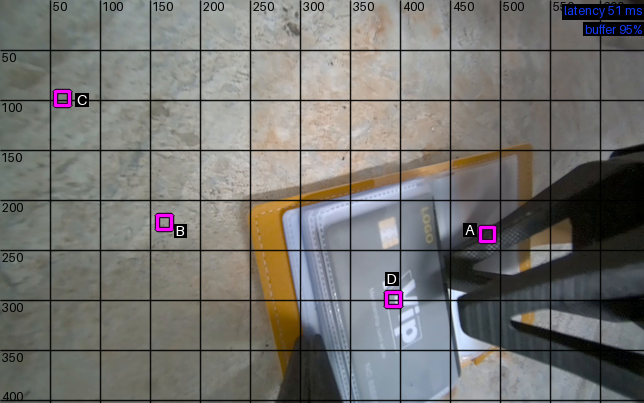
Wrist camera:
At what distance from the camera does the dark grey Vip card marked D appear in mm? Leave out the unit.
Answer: 97
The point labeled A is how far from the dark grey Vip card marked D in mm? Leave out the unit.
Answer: 52
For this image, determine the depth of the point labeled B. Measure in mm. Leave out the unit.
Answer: 79
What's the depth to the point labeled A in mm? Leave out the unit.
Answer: 108
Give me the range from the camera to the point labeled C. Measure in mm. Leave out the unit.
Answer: 69
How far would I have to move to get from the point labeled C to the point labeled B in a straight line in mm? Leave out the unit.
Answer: 46
